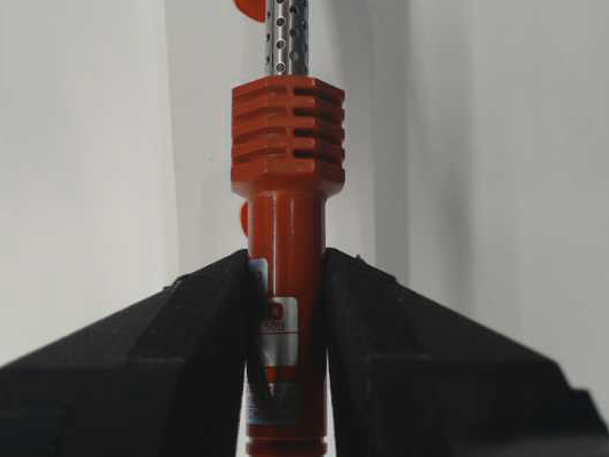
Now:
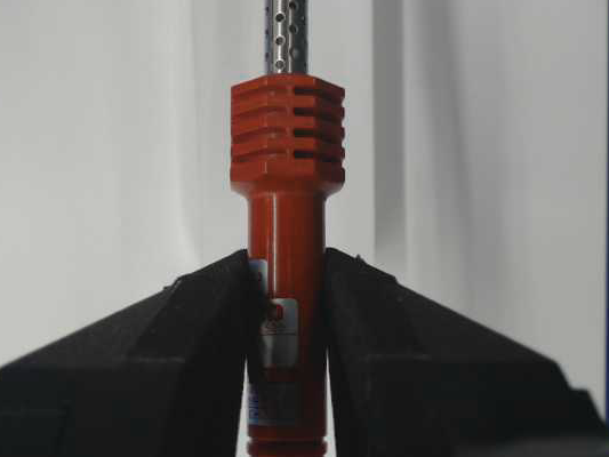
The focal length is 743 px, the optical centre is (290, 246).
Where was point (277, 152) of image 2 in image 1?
moved
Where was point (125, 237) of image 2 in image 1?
hidden
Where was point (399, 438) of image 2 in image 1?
on the gripper
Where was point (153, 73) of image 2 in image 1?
[129, 167]
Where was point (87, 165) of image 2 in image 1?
[60, 268]
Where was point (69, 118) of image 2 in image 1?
[39, 218]
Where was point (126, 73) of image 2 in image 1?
[99, 168]
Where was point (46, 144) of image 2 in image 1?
[15, 246]
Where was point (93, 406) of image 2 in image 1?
on the gripper
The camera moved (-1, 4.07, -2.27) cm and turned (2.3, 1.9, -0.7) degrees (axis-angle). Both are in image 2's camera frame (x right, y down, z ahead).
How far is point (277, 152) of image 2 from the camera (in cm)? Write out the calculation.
Match in image 1: it moved, so can't triangulate
Estimated depth ≈ 15.0 cm
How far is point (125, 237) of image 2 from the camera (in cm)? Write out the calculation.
Match in image 1: hidden, so can't triangulate
Estimated depth ≈ 24.4 cm
